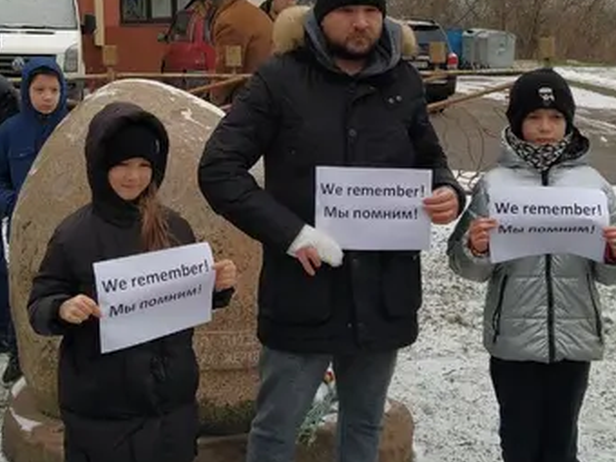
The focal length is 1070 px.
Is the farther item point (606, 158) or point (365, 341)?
point (606, 158)

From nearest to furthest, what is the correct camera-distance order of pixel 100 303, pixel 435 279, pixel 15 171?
pixel 100 303
pixel 15 171
pixel 435 279

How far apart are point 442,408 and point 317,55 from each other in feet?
7.57

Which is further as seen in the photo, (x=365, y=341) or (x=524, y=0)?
(x=524, y=0)

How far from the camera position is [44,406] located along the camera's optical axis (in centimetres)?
432

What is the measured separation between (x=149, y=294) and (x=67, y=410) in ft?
1.31

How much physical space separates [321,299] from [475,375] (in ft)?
7.86

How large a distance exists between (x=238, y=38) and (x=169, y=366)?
4.55 m

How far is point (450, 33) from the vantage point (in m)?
29.5

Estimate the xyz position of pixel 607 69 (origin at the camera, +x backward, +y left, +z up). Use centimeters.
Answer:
(-2843, -811, 437)

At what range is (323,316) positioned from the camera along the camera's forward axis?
316 cm

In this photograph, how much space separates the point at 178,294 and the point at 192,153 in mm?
1268

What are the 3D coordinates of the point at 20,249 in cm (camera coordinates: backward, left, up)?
(-425, 111, -7)

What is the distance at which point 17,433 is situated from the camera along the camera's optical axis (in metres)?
4.26

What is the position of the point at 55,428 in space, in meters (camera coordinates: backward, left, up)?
(-4.17, 0.96, -0.75)

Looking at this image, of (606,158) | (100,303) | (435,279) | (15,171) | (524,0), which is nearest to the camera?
(100,303)

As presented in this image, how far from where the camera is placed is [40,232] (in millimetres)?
4189

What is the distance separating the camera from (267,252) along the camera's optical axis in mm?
3231

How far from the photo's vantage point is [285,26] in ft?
10.7

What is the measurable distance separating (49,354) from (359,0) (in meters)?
1.95

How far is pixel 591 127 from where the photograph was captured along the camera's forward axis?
17.8 metres

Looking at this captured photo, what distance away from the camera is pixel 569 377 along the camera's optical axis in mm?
3367
